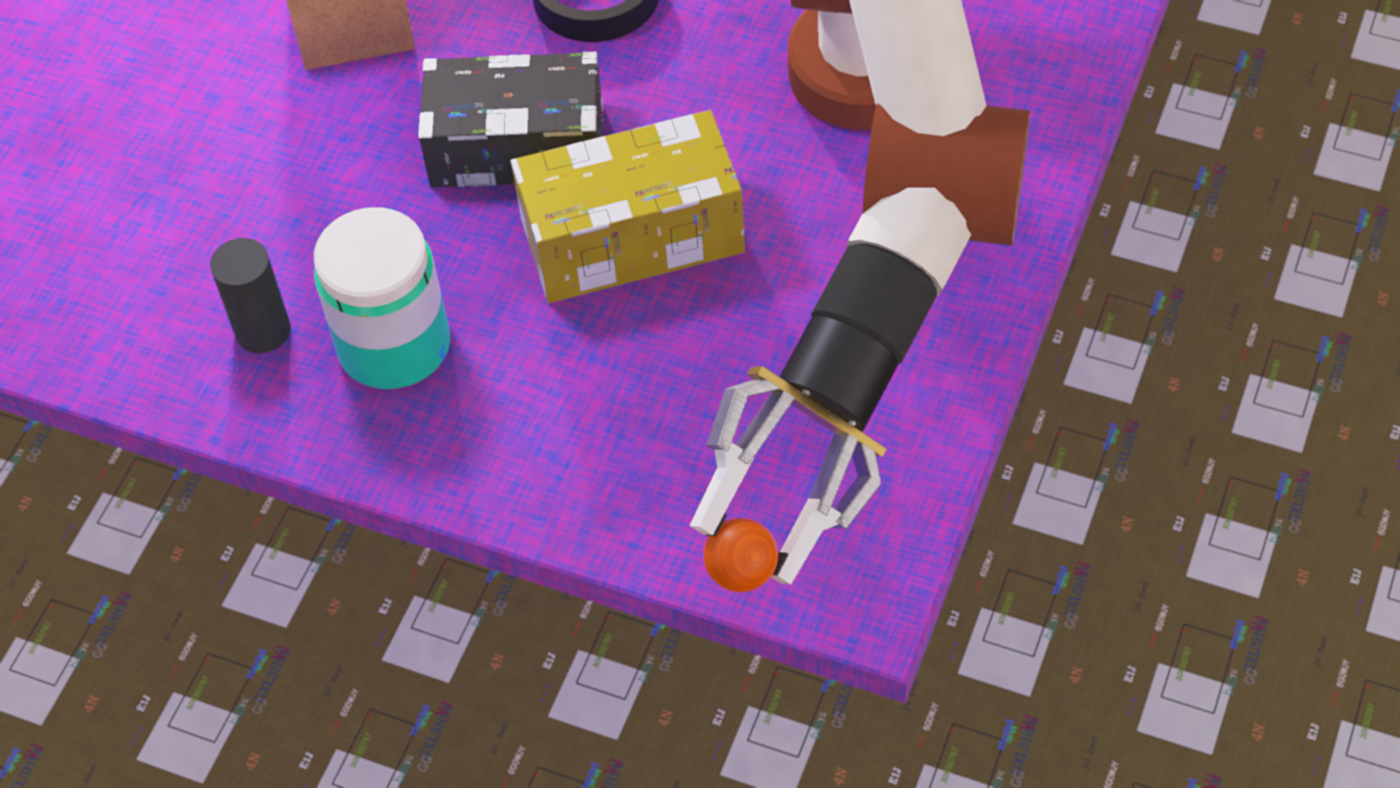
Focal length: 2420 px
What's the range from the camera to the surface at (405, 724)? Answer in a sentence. It's about 2.35 meters away.
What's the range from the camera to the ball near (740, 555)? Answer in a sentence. It's about 1.37 meters away.
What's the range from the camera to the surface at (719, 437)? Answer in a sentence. It's about 1.37 meters away.
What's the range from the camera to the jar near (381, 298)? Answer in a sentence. It's about 1.52 meters away.
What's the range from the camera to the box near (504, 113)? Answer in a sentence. It's about 1.65 meters away.
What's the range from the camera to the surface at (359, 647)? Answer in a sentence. It's about 2.40 meters away.
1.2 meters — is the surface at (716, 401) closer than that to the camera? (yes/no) No.
